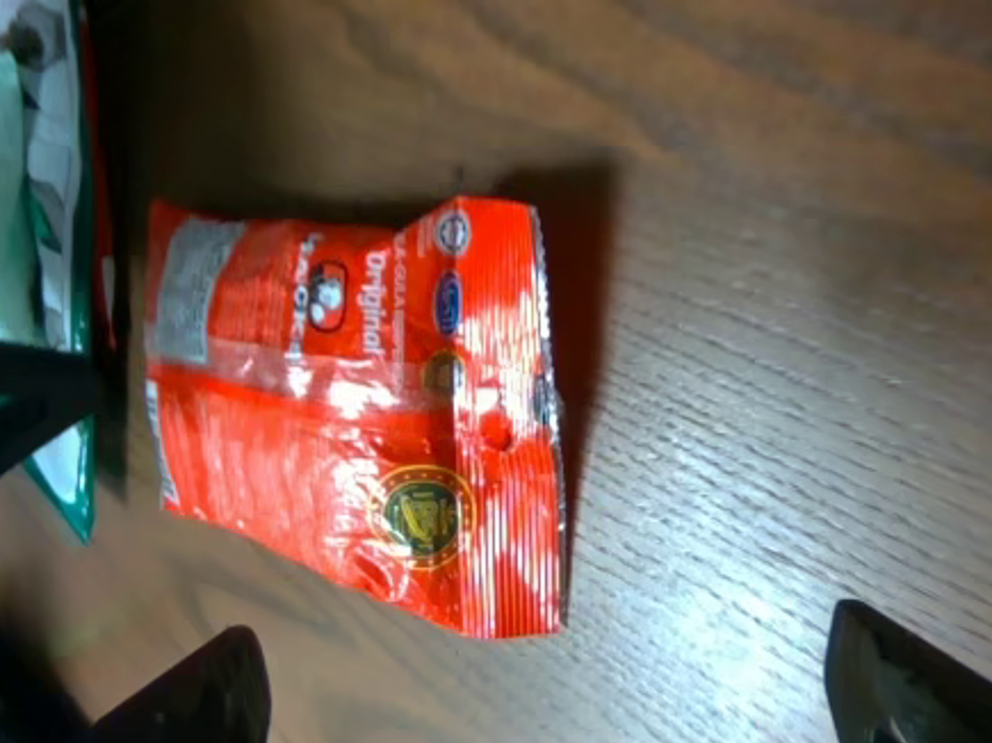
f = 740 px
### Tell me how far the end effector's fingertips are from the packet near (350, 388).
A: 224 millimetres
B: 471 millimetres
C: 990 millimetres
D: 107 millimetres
D

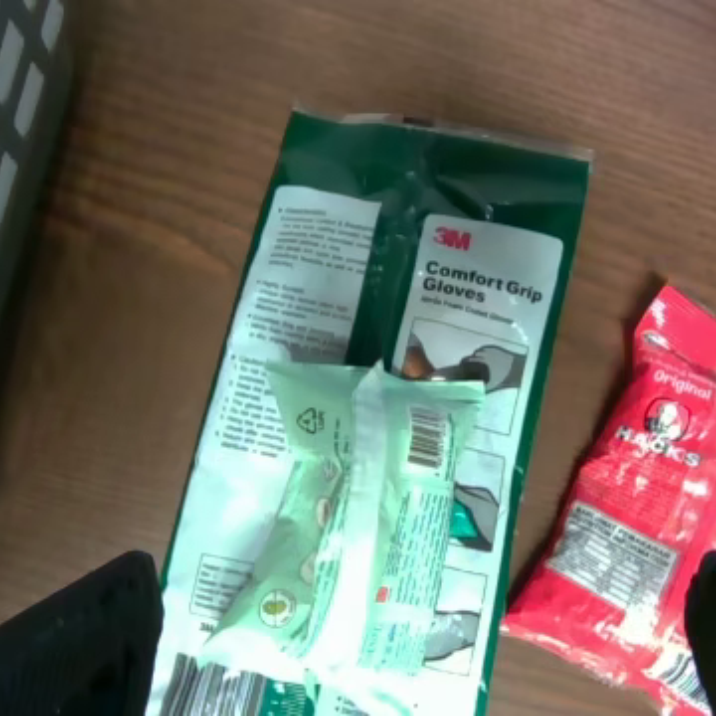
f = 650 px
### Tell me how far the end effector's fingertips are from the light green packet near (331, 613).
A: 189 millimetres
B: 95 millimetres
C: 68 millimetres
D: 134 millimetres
D

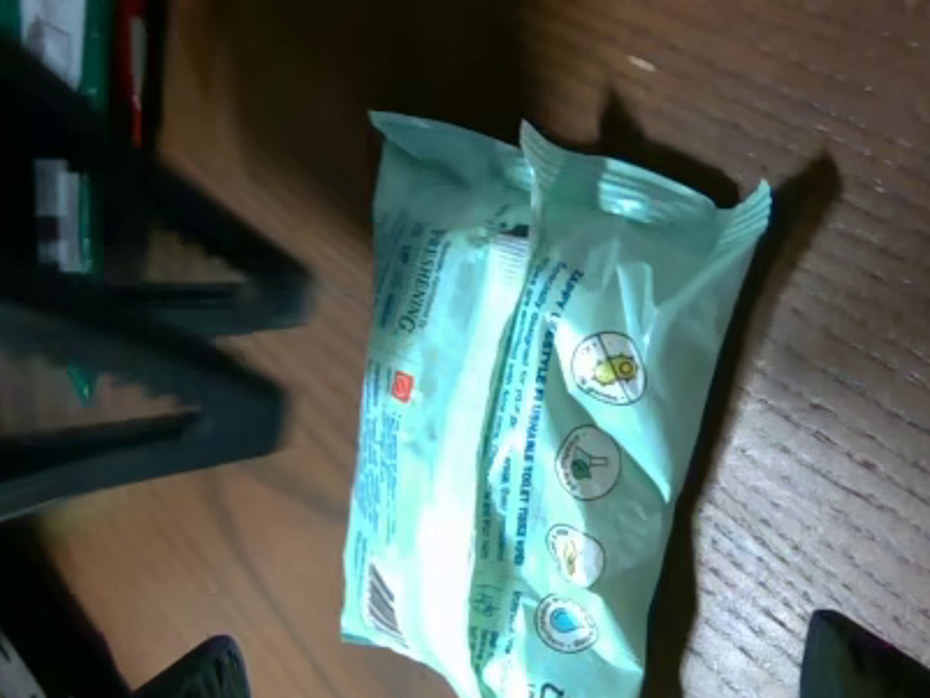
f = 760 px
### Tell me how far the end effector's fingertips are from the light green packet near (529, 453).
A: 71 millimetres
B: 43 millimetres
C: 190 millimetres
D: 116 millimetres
B

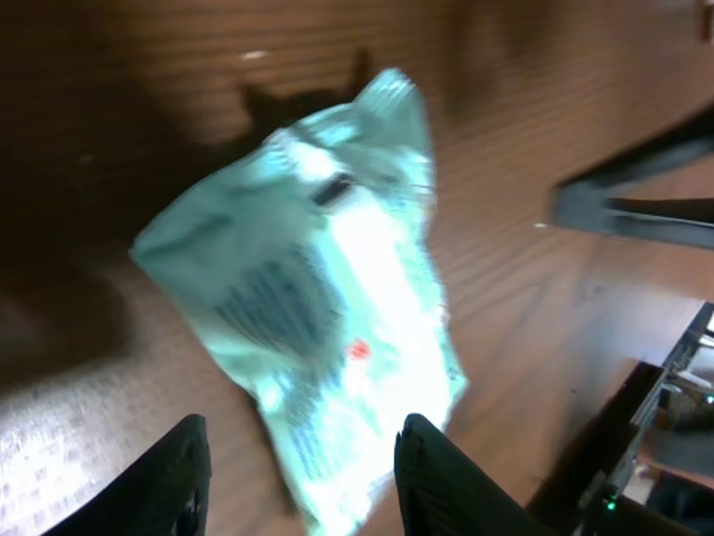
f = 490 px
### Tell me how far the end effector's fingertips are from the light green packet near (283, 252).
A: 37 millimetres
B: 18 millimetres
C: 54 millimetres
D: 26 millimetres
A

